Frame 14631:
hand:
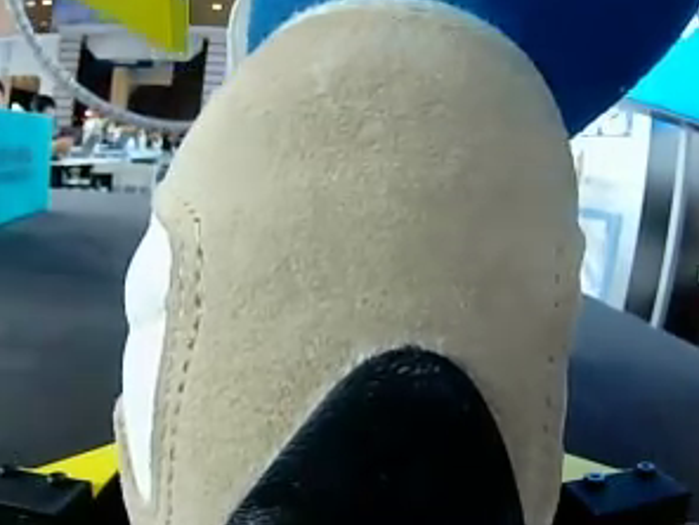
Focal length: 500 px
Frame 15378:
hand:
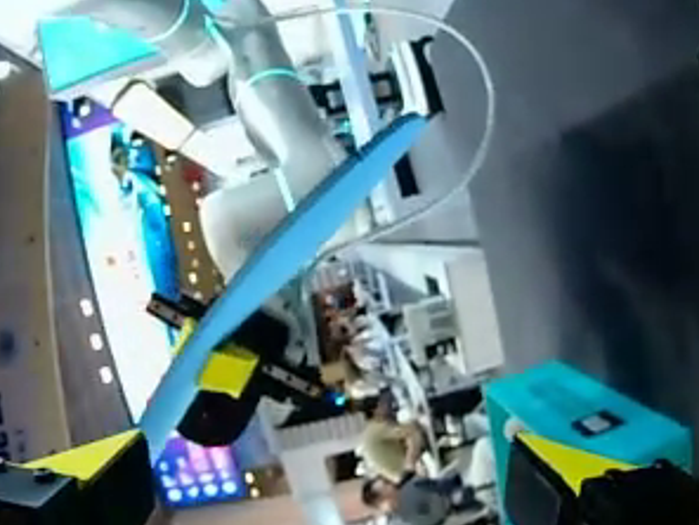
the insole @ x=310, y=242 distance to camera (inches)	9
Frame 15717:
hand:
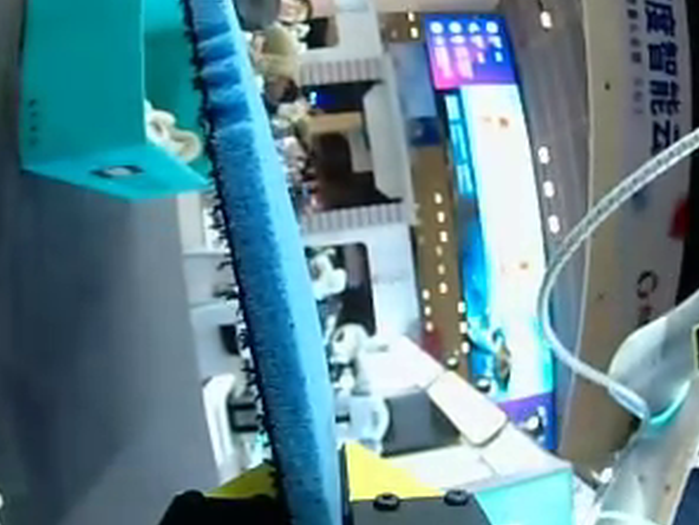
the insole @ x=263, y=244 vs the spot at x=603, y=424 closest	insole @ x=263, y=244
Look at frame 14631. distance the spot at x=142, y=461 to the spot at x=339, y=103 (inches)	2
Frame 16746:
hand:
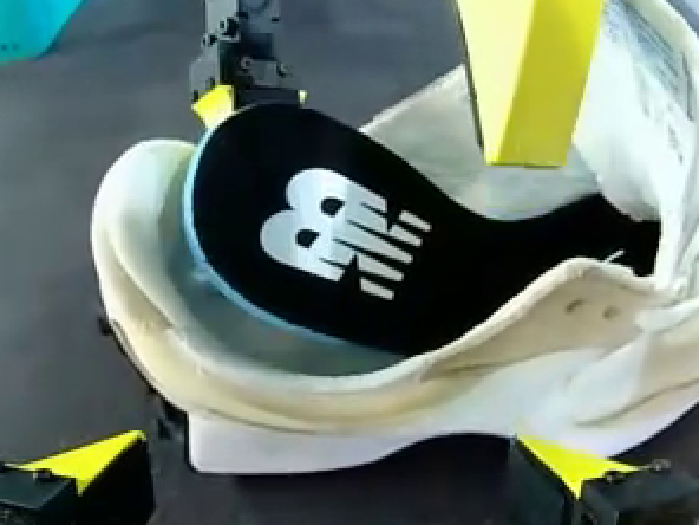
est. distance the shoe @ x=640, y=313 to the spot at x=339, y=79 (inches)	10
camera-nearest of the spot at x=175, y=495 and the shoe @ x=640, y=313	shoe @ x=640, y=313
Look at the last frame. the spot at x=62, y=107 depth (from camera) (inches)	12
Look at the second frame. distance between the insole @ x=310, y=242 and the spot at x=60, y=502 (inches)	7
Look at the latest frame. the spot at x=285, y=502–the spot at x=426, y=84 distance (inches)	10
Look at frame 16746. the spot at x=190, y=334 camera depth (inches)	4
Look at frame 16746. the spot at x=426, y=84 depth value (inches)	12
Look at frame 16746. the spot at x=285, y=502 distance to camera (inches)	7
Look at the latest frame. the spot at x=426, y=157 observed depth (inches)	6
